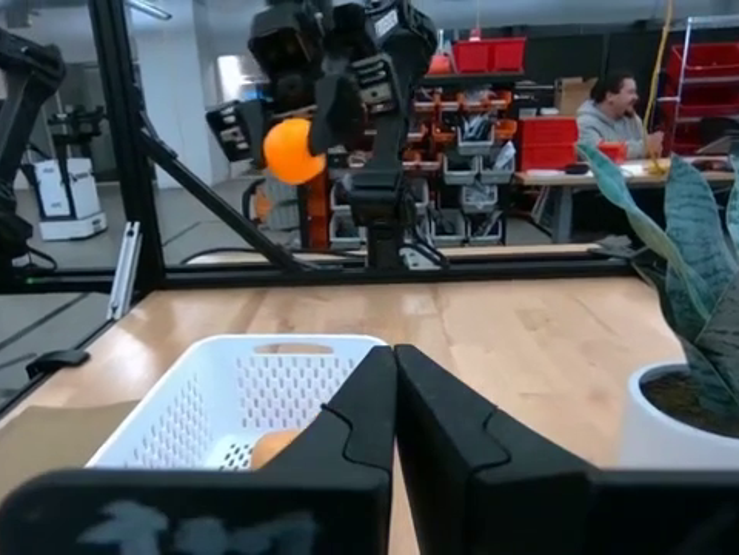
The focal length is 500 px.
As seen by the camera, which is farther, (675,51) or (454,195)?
(675,51)

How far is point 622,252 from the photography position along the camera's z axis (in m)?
0.772

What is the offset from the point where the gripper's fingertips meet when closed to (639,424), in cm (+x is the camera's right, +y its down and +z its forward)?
(15.3, 6.7, 18.9)

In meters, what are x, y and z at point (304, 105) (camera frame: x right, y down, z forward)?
(-0.060, -0.156, 0.449)

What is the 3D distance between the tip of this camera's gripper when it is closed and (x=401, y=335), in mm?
454

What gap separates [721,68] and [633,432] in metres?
4.131

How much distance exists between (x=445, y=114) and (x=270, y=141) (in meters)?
1.727

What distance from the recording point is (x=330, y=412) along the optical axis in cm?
7.2

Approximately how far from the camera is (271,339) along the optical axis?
0.363m

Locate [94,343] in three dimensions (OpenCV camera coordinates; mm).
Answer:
(-310, 74, 543)

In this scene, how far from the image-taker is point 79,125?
135.43 inches

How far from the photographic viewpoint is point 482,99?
1967mm

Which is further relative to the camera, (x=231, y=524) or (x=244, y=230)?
(x=244, y=230)

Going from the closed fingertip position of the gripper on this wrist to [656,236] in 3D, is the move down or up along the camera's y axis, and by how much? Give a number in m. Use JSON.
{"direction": "up", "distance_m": 0.040}

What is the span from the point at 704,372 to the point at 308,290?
0.498m

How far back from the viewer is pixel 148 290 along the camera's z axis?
2.269ft

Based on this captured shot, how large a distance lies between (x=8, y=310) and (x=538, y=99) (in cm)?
294.3

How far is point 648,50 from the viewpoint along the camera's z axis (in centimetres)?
355.4

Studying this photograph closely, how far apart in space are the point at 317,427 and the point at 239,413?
333mm

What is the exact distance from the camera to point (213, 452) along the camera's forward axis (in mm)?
360

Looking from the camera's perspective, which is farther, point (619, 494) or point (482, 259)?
point (482, 259)

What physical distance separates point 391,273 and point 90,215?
356.9 cm

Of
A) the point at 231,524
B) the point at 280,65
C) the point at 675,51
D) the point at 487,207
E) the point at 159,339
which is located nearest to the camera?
the point at 231,524

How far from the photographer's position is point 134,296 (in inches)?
26.22

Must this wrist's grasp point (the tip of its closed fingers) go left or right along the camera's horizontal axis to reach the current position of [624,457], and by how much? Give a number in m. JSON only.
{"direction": "right", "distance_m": 0.155}

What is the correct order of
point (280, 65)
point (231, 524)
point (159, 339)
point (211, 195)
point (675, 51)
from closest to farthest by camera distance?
point (231, 524) → point (280, 65) → point (159, 339) → point (211, 195) → point (675, 51)

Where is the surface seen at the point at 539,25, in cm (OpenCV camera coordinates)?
(122.5, -182.3, 366.9)
